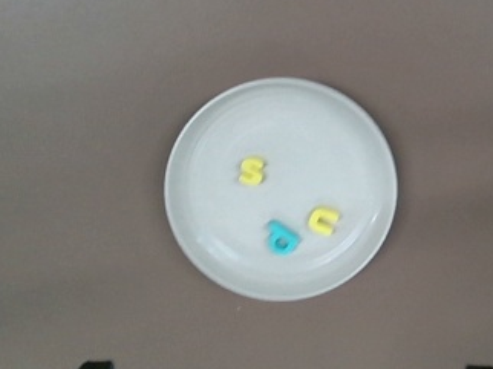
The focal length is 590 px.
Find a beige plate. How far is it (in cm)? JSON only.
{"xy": [224, 251], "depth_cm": 53.5}
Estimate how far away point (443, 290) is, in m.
0.562
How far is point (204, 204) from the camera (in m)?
0.526
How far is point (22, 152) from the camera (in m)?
0.514
